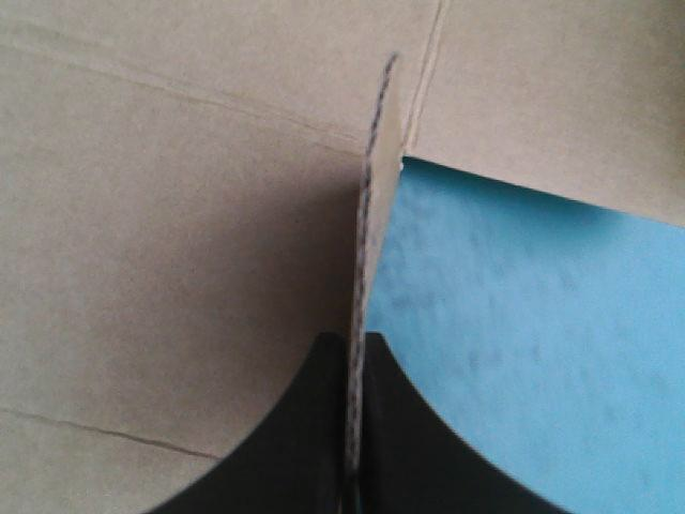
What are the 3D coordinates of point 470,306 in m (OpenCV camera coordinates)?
(0.043, 0.025, 0.179)

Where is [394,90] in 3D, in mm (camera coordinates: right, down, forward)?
(17, -47, 175)

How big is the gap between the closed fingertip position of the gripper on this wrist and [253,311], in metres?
0.055

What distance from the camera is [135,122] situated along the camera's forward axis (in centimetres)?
16.4

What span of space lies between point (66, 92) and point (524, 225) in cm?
15.3

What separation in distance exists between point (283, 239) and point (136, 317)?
0.050 m

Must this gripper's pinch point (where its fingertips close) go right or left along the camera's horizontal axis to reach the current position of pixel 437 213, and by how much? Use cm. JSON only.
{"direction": "right", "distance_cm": 3.1}

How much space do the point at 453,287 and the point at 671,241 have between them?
8.2cm

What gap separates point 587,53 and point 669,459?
5.78 inches

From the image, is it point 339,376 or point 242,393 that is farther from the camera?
point 242,393

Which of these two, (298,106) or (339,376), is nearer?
(339,376)

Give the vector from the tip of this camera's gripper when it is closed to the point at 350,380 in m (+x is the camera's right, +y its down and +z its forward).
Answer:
(0.000, -0.002, -0.016)

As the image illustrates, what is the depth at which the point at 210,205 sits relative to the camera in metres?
0.167

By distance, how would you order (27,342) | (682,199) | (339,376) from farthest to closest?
(682,199)
(27,342)
(339,376)

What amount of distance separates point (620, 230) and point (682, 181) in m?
0.030

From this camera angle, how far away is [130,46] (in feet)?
0.539

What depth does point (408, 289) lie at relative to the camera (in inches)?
6.91

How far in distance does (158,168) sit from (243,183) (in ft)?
0.086

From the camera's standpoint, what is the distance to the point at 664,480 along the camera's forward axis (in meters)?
0.188

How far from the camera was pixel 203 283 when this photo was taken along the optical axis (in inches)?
6.52

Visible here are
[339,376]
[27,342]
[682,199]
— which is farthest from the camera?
[682,199]

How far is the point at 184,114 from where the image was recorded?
16.7cm

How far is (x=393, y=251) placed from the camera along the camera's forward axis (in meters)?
0.175

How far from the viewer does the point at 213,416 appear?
16.5 centimetres

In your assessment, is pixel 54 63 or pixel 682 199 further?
pixel 682 199

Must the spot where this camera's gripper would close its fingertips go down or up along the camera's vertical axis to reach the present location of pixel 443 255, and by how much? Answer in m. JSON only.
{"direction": "up", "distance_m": 0.024}

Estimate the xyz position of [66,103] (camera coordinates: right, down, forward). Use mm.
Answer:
(-83, -39, 162)
